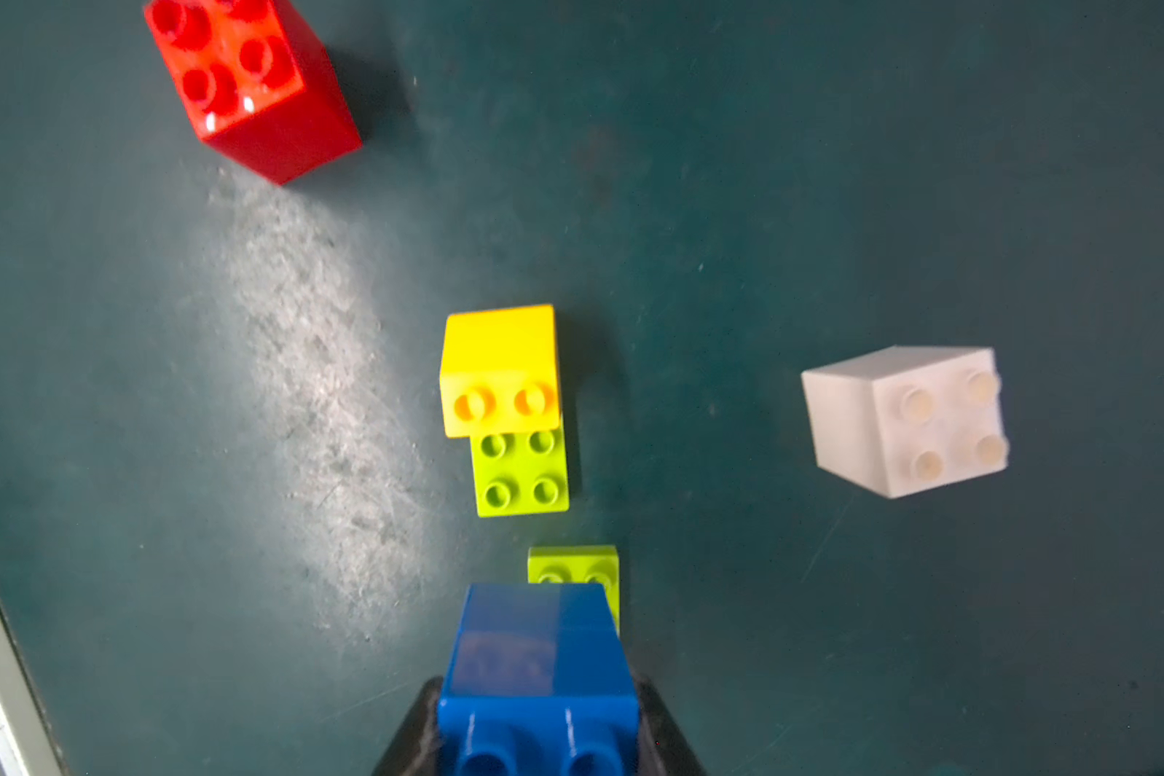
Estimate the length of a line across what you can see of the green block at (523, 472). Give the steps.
Actual size ≈ 3.1 cm
Endpoints: (474, 477), (567, 469)
Size in pixels = √((567 - 474)² + (477 - 469)²) = 93 px
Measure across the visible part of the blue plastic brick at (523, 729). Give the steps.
Actual size ≈ 3.2 cm
Endpoints: (440, 729), (636, 729)
Size in pixels = 636 - 440 = 196 px
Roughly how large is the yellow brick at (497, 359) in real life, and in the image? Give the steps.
Actual size ≈ 3.7 cm
Endpoints: (493, 310), (504, 433)
Size in pixels = √((504 - 493)² + (433 - 310)²) = 123 px
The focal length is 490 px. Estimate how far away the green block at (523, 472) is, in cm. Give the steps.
Distance = focal length × actual size / size in pixels = 490 × 3.1 / 93 = 16.3 cm
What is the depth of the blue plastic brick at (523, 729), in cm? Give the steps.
Distance = focal length × actual size / size in pixels = 490 × 3.2 / 196 = 8.0 cm
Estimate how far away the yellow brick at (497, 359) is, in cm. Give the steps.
Distance = focal length × actual size / size in pixels = 490 × 3.7 / 123 = 14.7 cm
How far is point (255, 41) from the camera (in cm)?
12.4
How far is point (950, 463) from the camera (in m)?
0.137
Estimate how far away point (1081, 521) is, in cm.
17.7
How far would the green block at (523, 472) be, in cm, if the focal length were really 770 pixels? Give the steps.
Distance = focal length × actual size / size in pixels = 770 × 3.1 / 93 = 25.7 cm
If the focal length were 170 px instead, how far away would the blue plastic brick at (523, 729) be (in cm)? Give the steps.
Distance = focal length × actual size / size in pixels = 170 × 3.2 / 196 = 2.8 cm
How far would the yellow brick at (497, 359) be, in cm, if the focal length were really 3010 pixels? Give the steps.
Distance = focal length × actual size / size in pixels = 3010 × 3.7 / 123 = 90.5 cm
